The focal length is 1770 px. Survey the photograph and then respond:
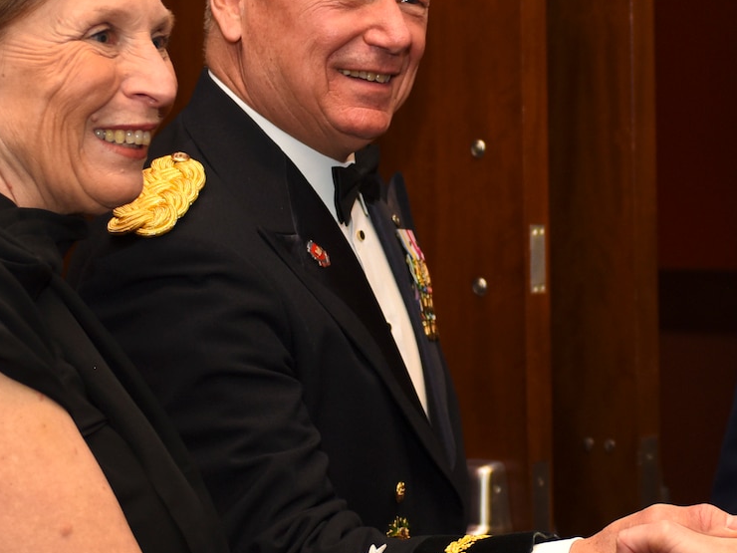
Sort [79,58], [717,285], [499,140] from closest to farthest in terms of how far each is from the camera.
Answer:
1. [79,58]
2. [499,140]
3. [717,285]

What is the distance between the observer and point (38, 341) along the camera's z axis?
4.86 ft

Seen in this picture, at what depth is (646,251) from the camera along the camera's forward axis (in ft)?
9.48

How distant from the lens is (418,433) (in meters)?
2.17

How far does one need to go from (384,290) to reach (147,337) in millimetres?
444

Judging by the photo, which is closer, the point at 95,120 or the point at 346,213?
the point at 95,120

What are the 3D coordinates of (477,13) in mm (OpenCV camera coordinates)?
(166, -396, 2693)

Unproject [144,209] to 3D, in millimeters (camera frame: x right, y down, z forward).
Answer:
(-257, -76, 2087)

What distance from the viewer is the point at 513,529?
8.76ft

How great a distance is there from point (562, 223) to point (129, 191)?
136 centimetres

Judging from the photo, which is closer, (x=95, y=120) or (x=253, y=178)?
(x=95, y=120)

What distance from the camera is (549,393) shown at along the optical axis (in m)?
2.69

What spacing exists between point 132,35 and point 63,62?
11 centimetres

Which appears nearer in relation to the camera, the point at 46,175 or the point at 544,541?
the point at 46,175

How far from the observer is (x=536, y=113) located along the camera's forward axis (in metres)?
2.63

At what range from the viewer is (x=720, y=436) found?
6136 millimetres

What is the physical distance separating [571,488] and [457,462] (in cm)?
66

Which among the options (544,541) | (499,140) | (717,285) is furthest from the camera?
(717,285)

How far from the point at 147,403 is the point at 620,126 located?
1423 millimetres

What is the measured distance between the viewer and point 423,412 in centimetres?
218

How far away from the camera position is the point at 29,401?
56.2 inches

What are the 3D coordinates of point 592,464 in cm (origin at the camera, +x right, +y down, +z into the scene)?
(38, 32, 295)

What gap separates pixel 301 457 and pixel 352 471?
0.14 metres
